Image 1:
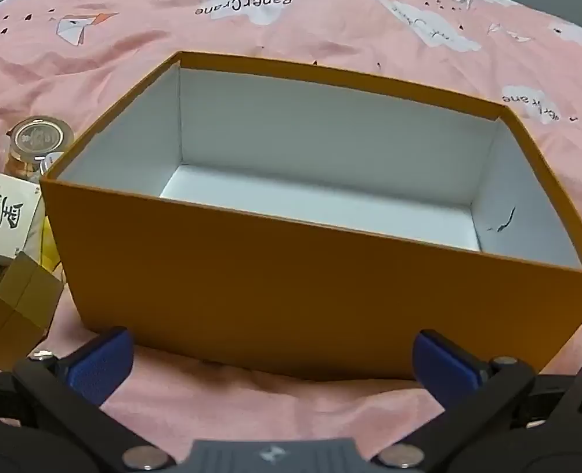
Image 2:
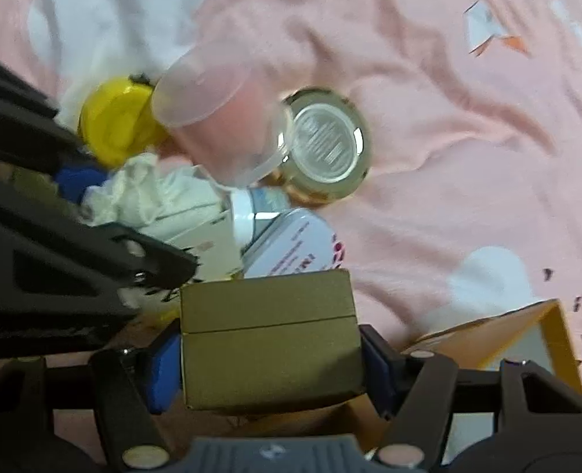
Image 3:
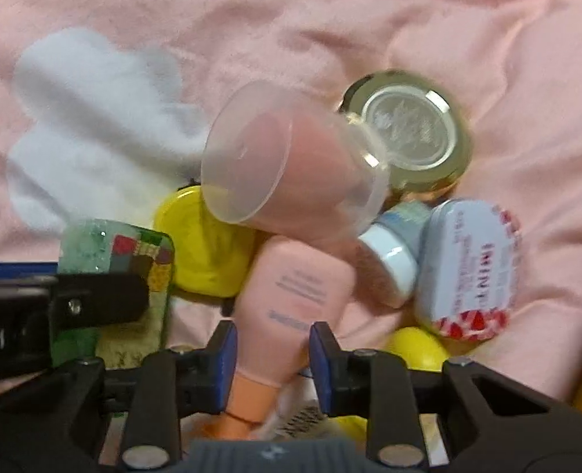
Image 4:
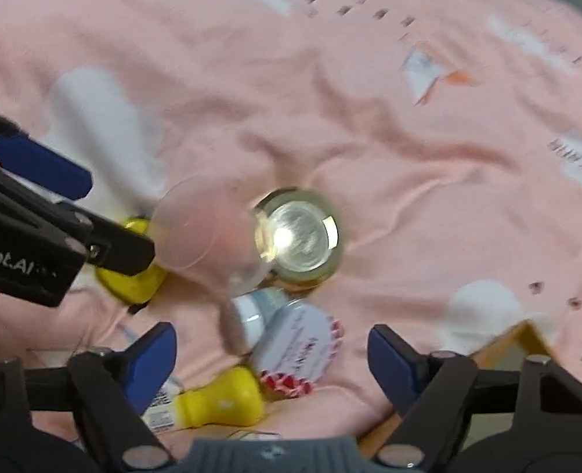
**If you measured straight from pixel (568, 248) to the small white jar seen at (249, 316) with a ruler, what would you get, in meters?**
roughly 0.357 m

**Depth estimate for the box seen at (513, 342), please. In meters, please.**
Around 0.228 m.

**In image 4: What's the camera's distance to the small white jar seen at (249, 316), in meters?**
Around 0.269 m.

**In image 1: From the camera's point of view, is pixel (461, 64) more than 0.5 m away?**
Yes

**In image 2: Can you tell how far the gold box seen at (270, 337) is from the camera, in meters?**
The camera is 0.122 m from the gold box seen at (270, 337).

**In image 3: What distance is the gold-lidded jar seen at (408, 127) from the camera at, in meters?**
Around 0.211 m.

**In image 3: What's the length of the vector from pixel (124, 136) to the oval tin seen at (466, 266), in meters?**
Around 0.162 m, point to point.

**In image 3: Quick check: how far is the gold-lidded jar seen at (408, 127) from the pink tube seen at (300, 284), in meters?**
Roughly 0.100 m.

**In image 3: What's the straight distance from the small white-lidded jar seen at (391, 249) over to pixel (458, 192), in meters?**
~0.061 m

